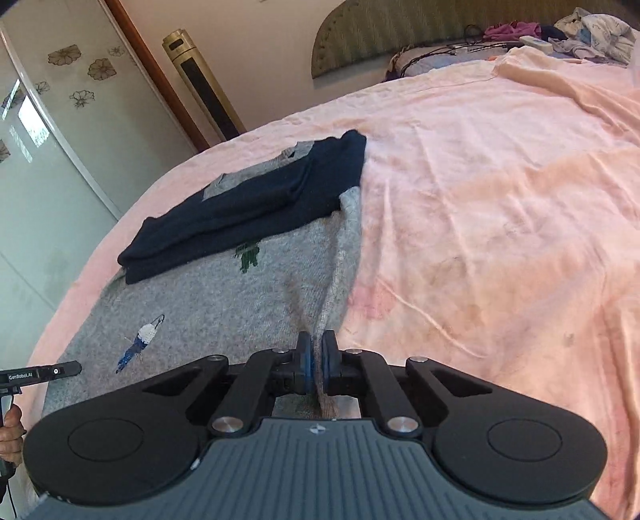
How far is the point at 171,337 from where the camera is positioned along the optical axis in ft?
0.749

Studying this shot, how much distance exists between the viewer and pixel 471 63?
0.442m

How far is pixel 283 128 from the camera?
548mm

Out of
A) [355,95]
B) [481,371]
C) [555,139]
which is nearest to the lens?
[481,371]

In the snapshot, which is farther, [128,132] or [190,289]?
[128,132]

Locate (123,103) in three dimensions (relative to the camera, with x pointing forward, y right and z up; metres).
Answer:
(1.005, -0.890, 0.764)

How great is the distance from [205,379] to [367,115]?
43.8 cm

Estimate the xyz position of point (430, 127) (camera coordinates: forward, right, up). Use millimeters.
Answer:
(295, 130, 162)

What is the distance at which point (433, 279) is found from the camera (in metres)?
0.159

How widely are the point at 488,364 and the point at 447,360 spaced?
0.020 metres

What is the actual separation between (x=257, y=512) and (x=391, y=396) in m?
0.044

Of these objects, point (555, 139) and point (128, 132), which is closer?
point (555, 139)

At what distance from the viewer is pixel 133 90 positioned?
3.478 ft

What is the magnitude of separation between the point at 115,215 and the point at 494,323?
46.59 inches

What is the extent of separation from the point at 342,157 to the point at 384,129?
88 mm

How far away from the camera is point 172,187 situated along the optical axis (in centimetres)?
61.7

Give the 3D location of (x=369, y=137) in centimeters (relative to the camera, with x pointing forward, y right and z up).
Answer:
(34.3, 6.6, 16.4)

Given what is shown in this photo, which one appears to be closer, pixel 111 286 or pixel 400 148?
pixel 400 148

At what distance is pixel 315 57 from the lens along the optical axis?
1083 mm

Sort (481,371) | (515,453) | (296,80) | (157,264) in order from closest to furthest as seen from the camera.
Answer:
1. (515,453)
2. (481,371)
3. (157,264)
4. (296,80)

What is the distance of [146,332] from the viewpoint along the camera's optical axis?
0.821 feet

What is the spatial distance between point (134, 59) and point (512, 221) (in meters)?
1.752

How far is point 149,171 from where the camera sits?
3.770 ft
